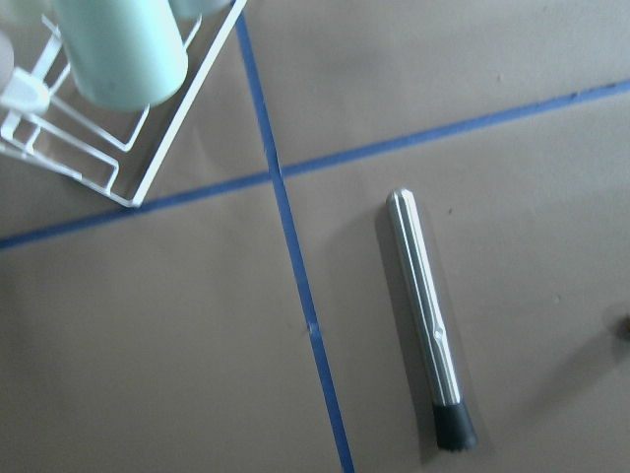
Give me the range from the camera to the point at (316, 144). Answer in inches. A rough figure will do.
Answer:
15 inches
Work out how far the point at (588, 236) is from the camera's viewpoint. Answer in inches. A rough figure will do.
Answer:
15 inches
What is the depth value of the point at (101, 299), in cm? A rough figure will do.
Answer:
39 centimeters
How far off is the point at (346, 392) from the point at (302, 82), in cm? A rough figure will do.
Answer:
27 centimeters
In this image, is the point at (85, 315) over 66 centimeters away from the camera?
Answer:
No
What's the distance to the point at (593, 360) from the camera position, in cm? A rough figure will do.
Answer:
38 centimeters
